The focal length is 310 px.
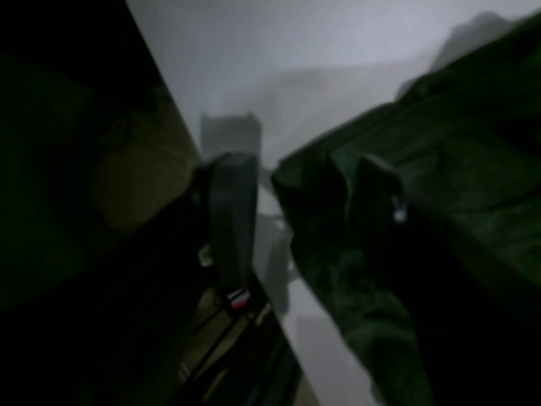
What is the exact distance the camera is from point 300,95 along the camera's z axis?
0.640 feet

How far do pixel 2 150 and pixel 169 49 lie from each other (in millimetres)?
1443

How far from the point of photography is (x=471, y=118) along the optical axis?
153 mm

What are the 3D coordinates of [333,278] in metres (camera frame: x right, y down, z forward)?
(0.037, 0.045, 0.180)

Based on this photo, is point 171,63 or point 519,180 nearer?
point 519,180

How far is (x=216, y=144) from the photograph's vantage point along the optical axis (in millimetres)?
216

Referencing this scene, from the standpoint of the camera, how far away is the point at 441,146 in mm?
158

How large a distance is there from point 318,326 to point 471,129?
0.158 metres

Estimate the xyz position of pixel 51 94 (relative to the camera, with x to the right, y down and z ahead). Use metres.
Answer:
(-0.780, -0.389, 1.189)

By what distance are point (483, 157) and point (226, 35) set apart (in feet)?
0.565

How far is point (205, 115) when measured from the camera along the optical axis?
0.216m

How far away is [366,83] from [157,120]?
3.326 feet

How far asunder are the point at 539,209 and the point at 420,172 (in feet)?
0.195

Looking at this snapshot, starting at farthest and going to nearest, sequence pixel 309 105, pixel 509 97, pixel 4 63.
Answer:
pixel 4 63 > pixel 309 105 > pixel 509 97

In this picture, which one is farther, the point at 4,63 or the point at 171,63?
the point at 4,63

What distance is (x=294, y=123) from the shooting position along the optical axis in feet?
0.651

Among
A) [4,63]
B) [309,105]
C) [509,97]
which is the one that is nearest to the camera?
[509,97]

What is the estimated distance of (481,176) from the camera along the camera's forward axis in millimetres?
150

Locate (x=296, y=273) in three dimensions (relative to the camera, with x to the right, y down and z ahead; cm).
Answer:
(1.9, 4.9, 21.3)

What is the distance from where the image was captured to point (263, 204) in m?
0.212

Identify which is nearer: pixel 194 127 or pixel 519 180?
pixel 519 180

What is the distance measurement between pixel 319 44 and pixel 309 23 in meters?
0.014

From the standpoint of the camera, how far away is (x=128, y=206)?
45.47 inches
